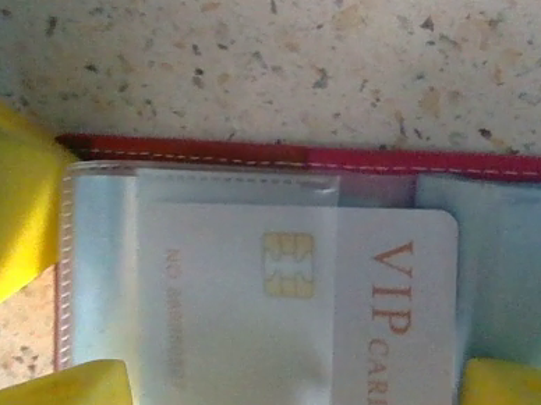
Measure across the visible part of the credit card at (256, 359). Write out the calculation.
Actual span ≈ 5.6 cm
Edges: (139, 356), (452, 365)
Span in pixels = √((452 - 139)² + (365 - 356)²) = 313 px
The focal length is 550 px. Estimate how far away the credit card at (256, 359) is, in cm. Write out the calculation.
Distance from the camera = focal length × actual span / span in pixels = 550 × 5.6 / 313 = 9.8 cm
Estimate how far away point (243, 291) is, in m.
0.10
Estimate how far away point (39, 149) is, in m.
0.09
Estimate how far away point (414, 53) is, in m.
0.09
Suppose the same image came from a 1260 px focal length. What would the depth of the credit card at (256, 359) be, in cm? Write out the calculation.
Distance from the camera = focal length × actual span / span in pixels = 1260 × 5.6 / 313 = 22.5 cm
